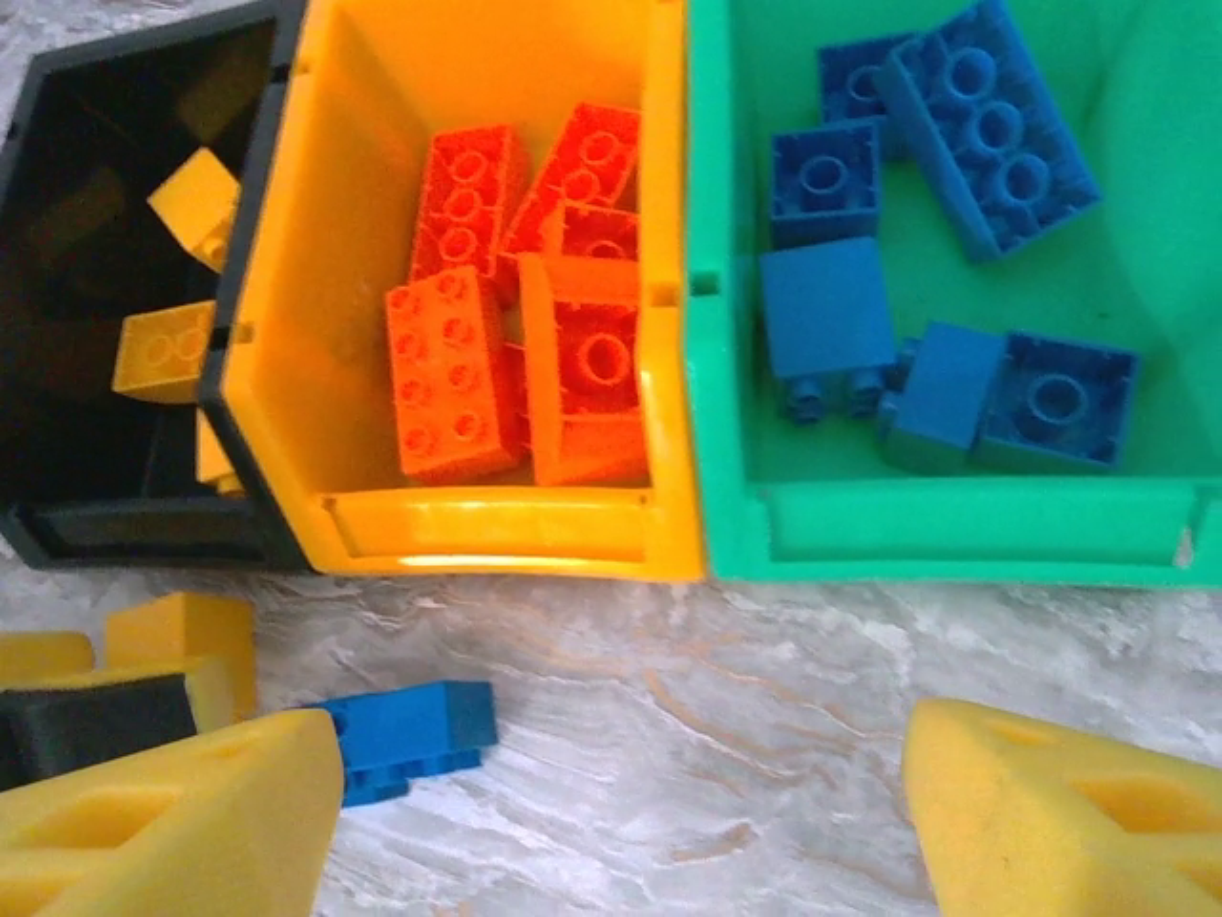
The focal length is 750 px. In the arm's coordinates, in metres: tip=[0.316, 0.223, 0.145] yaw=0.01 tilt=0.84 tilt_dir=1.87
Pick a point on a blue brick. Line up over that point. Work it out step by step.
Blue brick: pixel (825, 167)
Spot straight below the gripper: (760, 735)
Gap right in the picture ~ 0.038 m
Gap up in the picture ~ 0.161 m
Picture right, in the arm's axes = (cos(yaw), sin(yaw)) = (cos(0.01), sin(0.01)) = (1.000, 0.010)
Picture up, in the arm's axes = (-sin(yaw), cos(yaw)) = (-0.010, 1.000)
Move = gap right * picture right + gap up * picture up = 0.038 * (1.000, 0.010) + 0.161 * (-0.010, 1.000) = (0.036, 0.161) m
New position = tip + move = (0.316, 0.223) + (0.036, 0.161) = (0.352, 0.384) m
Length of the move = sqrt(0.036**2 + 0.161**2) = 0.165 m
Lined up already (within 0.02 m)? 0.165 >= 0.02, so no
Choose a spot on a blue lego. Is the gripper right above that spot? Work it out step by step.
Blue lego: pixel (965, 94)
Spot straight below the gripper: (760, 735)
Gap right in the picture ~ 0.078 m
Gap up in the picture ~ 0.170 m
Picture right, in the arm's axes = (cos(yaw), sin(yaw)) = (cos(0.01), sin(0.01)) = (1.000, 0.010)
Picture up, in the arm's axes = (-sin(yaw), cos(yaw)) = (-0.010, 1.000)
Move = gap right * picture right + gap up * picture up = 0.078 * (1.000, 0.010) + 0.170 * (-0.010, 1.000) = (0.076, 0.171) m
New position = tip + move = (0.316, 0.223) + (0.076, 0.171) = (0.392, 0.394) m
Length of the move = sqrt(0.076**2 + 0.171**2) = 0.187 m
Lined up (within 0.02 m)? 0.187 >= 0.02, so no
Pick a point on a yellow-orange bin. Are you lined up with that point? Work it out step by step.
Yellow-orange bin: pixel (388, 71)
Spot straight below the gripper: (760, 735)
Gap right in the picture ~ -0.098 m
Gap up in the picture ~ 0.213 m
Picture right, in the arm's axes = (cos(yaw), sin(yaw)) = (cos(0.01), sin(0.01)) = (1.000, 0.010)
Picture up, in the arm's axes = (-sin(yaw), cos(yaw)) = (-0.010, 1.000)
Move = gap right * picture right + gap up * picture up = -0.098 * (1.000, 0.010) + 0.213 * (-0.010, 1.000) = (-0.100, 0.212) m
New position = tip + move = (0.316, 0.223) + (-0.100, 0.212) = (0.216, 0.435) m
Length of the move = sqrt((-0.100)**2 + 0.212**2) = 0.234 m
Lined up (within 0.02 m)? 0.234 >= 0.02, so no
